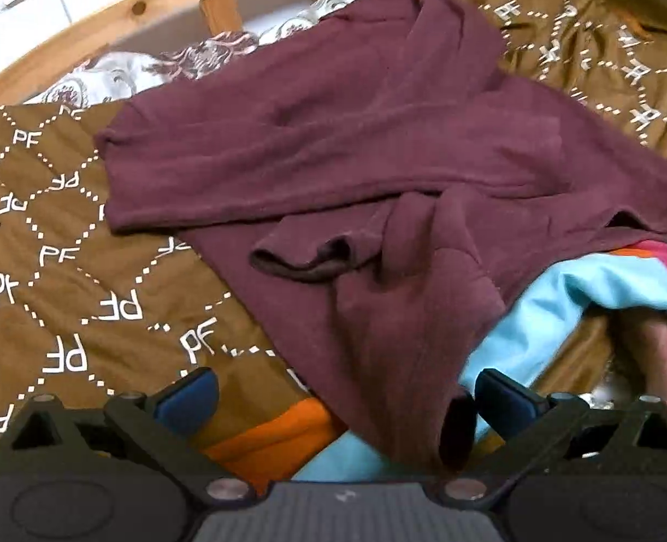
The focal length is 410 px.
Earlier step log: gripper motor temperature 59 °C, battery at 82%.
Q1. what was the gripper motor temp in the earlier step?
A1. The gripper motor temperature was 59 °C.

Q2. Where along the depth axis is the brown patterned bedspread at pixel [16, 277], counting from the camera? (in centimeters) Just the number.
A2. 23.0

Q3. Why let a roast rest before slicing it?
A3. Resting lets the meat hold on to more of its juices when it's cut.

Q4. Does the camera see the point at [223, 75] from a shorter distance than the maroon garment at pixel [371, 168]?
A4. No.

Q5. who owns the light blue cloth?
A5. Can't tell from the photo.

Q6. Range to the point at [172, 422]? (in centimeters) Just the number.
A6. 10.2

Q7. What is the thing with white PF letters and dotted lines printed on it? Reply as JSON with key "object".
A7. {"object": "brown patterned bedding"}

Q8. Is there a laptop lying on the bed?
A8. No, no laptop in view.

